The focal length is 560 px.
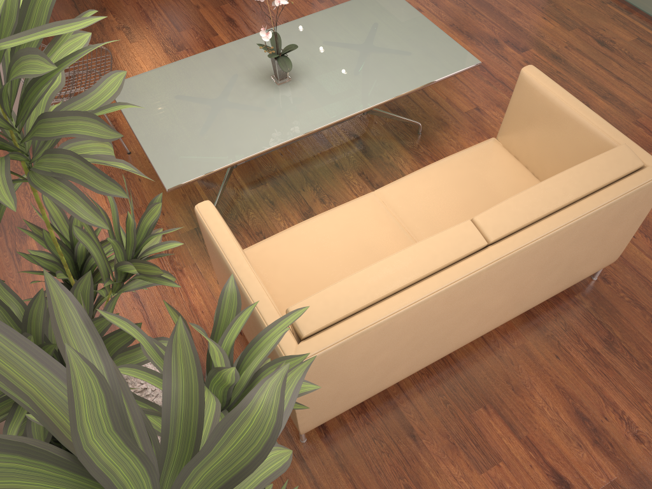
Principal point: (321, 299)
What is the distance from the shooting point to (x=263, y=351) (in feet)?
4.41

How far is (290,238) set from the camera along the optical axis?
2654mm

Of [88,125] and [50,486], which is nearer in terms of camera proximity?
[50,486]

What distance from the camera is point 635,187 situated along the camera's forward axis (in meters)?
2.25

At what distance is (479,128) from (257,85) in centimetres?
149

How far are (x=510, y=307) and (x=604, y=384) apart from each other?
620 millimetres

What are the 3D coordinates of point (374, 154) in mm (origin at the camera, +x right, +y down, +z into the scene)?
(330, -914, 3551)

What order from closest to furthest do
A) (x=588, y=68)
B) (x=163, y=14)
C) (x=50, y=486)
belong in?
(x=50, y=486) < (x=588, y=68) < (x=163, y=14)

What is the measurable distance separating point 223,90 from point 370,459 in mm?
2074

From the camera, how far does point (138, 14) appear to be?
4.54 meters

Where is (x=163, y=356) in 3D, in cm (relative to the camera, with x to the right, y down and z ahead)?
(-36, 13, 126)

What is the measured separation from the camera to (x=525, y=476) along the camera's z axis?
243 centimetres

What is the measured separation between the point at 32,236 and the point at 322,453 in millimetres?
1479

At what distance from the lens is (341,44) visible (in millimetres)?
3259

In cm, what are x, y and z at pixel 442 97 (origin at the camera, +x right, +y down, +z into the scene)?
(83, -138, 383)

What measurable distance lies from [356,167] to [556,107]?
125cm

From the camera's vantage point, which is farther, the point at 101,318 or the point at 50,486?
the point at 101,318

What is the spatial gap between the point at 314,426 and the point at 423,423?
0.53m

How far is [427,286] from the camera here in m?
2.03

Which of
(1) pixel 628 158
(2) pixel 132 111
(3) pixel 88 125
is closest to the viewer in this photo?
(3) pixel 88 125

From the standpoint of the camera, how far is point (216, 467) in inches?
25.9

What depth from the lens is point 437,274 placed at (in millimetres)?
2053
